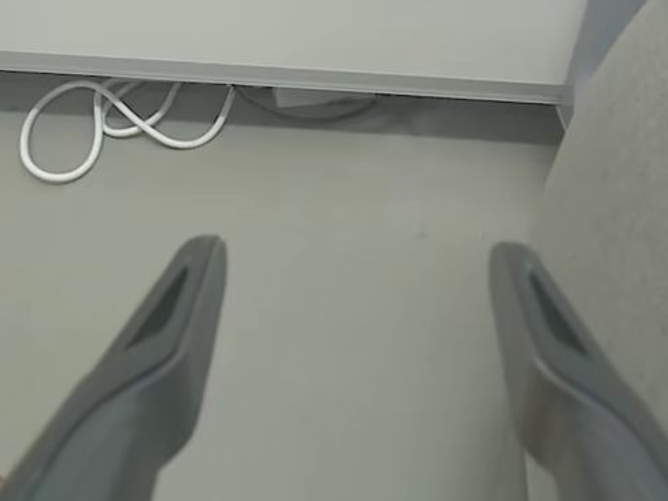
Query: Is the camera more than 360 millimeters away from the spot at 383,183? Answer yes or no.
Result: Yes
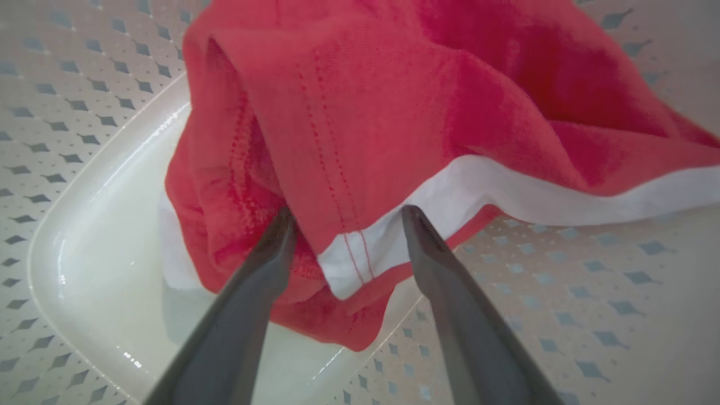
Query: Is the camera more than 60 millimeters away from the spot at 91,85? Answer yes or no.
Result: Yes
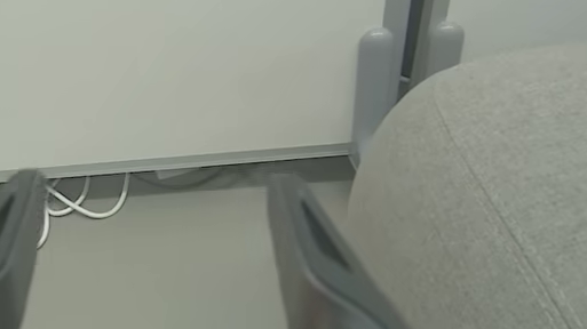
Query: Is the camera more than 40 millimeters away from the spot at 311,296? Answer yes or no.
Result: Yes
